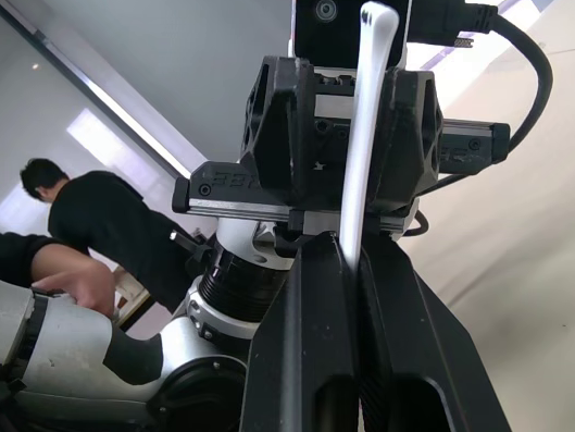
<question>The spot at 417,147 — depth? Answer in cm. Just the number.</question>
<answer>8.6</answer>
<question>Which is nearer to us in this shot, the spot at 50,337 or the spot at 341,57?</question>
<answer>spot at 341,57</answer>
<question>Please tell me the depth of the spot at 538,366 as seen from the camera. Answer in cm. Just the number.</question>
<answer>21.6</answer>
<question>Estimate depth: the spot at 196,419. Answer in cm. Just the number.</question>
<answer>27.1</answer>
